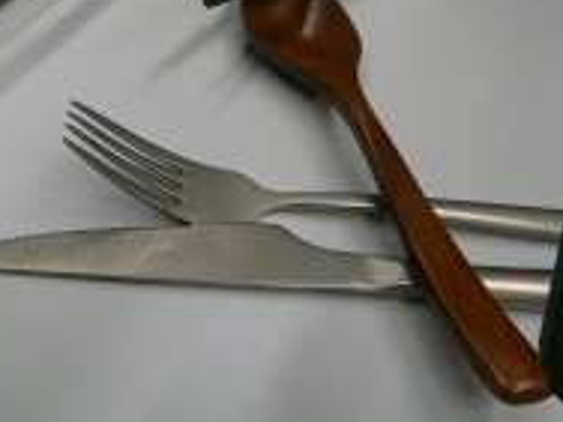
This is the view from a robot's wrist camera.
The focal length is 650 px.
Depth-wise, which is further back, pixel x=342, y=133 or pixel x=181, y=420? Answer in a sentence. Pixel x=342, y=133 is deeper.
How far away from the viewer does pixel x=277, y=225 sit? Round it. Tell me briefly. Close to 19 centimeters.
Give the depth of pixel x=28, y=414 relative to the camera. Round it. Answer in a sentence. It's roughly 14 centimeters from the lens.
